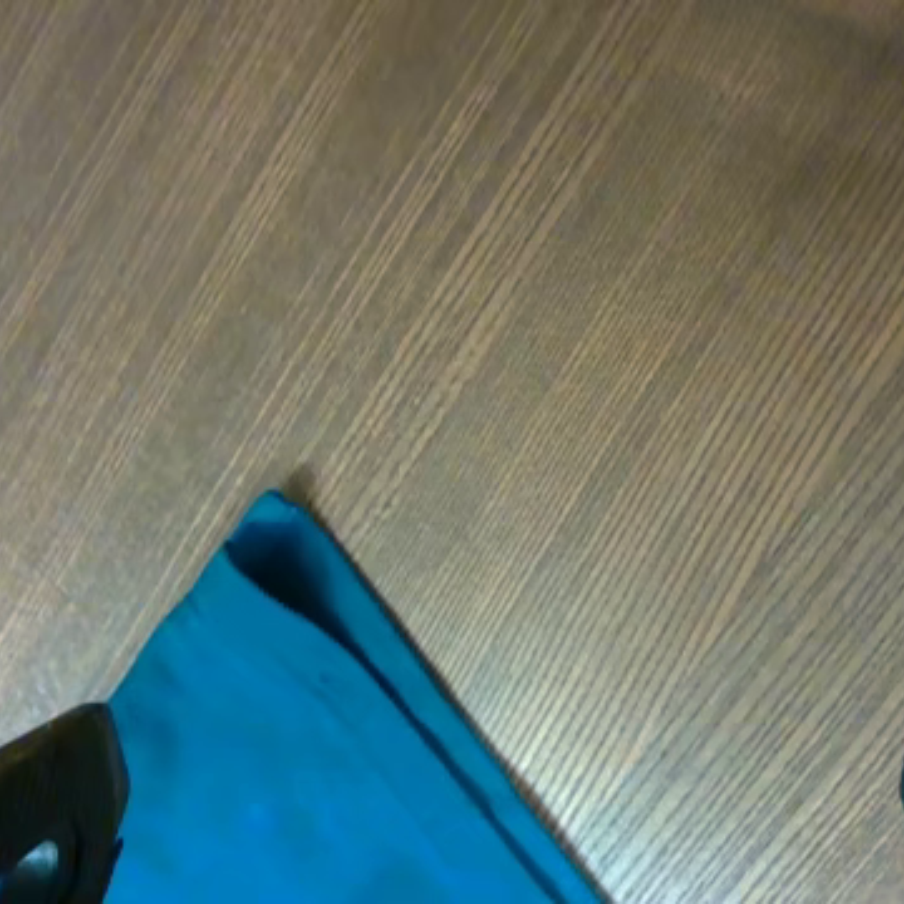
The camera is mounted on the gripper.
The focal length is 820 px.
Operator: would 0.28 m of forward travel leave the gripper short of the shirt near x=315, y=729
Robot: No.
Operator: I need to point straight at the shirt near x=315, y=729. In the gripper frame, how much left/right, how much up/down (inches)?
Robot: 2.7 in left, 4.6 in down.
